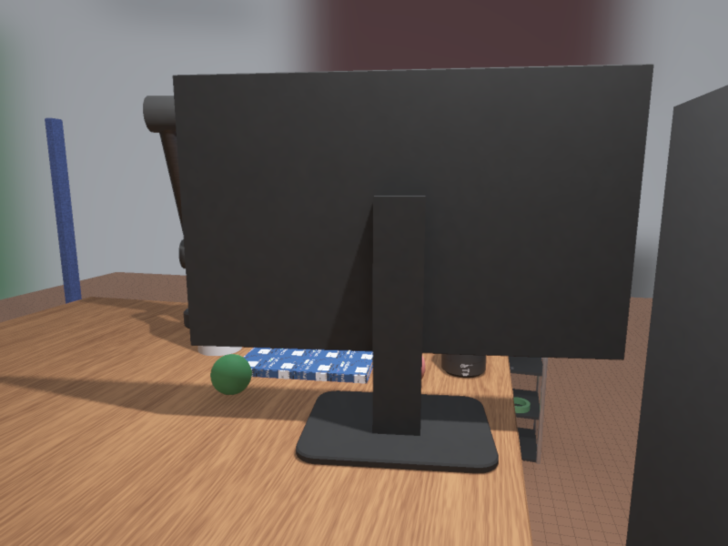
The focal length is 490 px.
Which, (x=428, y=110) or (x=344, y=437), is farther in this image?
(x=344, y=437)

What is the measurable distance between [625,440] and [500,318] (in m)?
2.08

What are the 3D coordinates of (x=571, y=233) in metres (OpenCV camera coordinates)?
(0.223, -0.043, 0.526)

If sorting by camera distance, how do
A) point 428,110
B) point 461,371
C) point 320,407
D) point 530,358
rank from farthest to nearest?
point 530,358
point 461,371
point 320,407
point 428,110

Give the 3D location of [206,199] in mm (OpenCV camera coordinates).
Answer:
(-181, -84, 560)

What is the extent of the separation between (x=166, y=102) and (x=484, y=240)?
1.936ft

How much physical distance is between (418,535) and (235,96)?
472mm

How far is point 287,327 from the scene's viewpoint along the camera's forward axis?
0.58 m

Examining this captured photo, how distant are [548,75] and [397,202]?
0.659 feet

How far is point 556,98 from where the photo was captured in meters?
0.50

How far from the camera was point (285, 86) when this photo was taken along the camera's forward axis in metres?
0.53

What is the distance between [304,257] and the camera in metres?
0.56

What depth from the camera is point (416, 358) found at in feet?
1.77

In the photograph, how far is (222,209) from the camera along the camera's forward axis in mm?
560

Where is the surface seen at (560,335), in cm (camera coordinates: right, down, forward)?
(21.9, 7.0, 54.7)

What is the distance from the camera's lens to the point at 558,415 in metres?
2.46

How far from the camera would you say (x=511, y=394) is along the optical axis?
27.16 inches

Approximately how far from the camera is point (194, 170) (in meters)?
0.56

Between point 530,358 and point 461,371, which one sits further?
point 530,358

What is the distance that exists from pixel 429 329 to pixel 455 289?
0.06m

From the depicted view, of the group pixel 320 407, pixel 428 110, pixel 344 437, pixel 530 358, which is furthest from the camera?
pixel 530 358

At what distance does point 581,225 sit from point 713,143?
39.6 centimetres

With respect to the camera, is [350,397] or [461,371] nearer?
[350,397]
